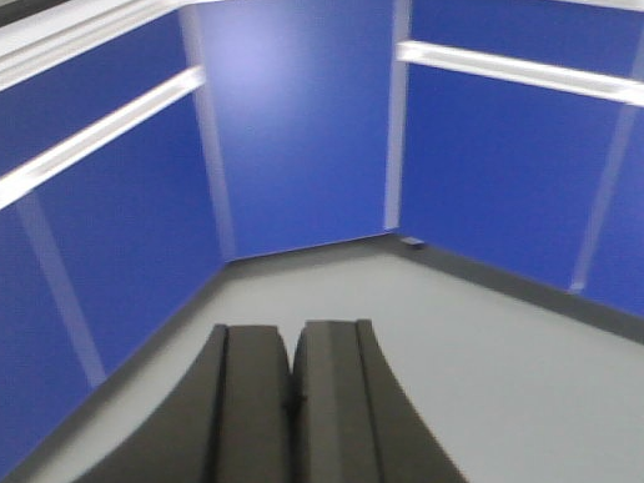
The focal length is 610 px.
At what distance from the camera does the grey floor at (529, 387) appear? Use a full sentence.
The grey floor at (529, 387) is at a depth of 117.8 centimeters.

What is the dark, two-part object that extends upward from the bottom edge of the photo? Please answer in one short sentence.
It appears to be the pair of fingers of the gripper on which the camera is mounted.

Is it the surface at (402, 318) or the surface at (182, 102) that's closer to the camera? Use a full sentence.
In the comparison between the surface at (402, 318) and the surface at (182, 102), the closer to the camera is the surface at (182, 102).

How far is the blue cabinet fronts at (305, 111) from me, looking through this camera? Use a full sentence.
Measured from the camera, the blue cabinet fronts at (305, 111) is 113.6 centimeters away.

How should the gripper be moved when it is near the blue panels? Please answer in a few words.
Slowly, avoiding contact with the panels.

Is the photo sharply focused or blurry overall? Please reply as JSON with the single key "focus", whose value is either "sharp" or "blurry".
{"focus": "blurry"}

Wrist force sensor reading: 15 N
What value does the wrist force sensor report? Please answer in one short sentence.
The wrist force sensor reports 15 N.

